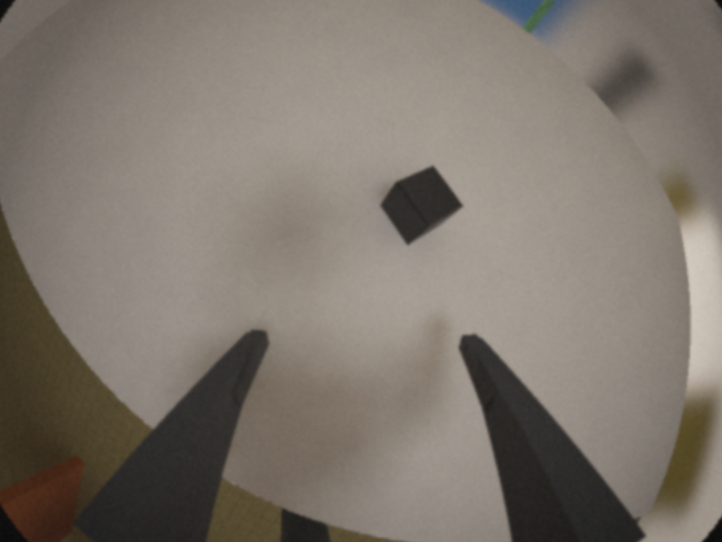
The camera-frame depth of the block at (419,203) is 11 cm.
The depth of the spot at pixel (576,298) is 16 cm.
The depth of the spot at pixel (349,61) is 16 cm.
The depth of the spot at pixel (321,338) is 11 cm.
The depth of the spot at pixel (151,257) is 10 cm.
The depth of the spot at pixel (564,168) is 20 cm.
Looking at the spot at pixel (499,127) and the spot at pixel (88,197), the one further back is the spot at pixel (499,127).
